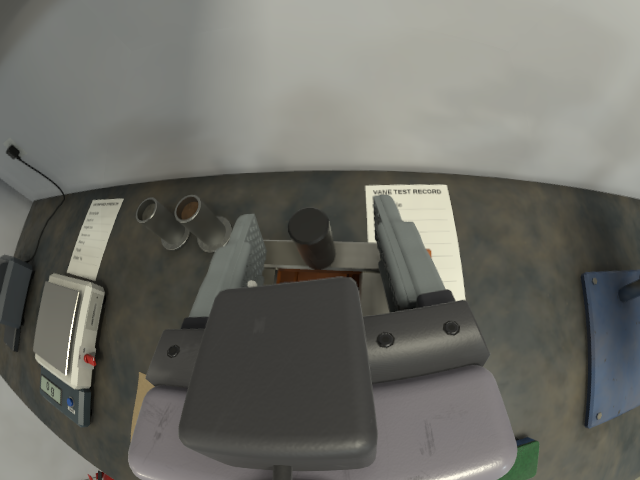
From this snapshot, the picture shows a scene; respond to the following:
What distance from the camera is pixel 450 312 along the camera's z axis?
0.224 feet

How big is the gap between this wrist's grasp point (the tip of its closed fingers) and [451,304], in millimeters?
99

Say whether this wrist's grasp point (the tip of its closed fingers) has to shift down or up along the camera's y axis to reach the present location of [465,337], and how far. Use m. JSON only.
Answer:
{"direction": "down", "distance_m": 0.033}

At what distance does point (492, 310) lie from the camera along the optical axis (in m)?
0.361

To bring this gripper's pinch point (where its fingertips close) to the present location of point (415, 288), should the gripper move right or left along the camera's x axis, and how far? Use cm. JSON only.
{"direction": "right", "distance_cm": 3.4}

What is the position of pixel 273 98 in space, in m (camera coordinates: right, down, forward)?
(-0.066, -0.201, 0.358)

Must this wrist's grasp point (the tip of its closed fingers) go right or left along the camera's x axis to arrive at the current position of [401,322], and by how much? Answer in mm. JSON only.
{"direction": "right", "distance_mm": 24}

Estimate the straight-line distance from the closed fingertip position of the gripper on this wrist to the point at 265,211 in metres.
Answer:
0.340

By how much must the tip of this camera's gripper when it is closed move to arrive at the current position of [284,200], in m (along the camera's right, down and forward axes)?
(-0.060, -0.061, 0.328)

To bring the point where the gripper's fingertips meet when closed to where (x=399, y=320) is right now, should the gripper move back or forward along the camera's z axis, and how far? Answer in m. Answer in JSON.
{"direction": "back", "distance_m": 0.088}

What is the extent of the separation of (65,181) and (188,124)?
55.8 centimetres

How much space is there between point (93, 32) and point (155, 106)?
0.169 m

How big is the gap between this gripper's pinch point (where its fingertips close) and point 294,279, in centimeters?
5.9

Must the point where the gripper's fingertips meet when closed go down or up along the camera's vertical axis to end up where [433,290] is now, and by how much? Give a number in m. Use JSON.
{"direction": "down", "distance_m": 0.026}

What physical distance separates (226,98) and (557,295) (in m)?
0.619

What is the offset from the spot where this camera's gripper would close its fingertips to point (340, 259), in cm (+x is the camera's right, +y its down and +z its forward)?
(1.5, 2.1, 2.1)

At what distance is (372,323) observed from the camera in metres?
0.071

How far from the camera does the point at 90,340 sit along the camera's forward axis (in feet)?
1.283

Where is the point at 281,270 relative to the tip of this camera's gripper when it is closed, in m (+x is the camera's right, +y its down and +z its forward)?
(-0.024, 0.030, 0.032)

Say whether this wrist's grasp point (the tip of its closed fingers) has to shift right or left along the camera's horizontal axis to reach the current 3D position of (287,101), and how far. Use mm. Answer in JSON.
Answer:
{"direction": "left", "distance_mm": 44}
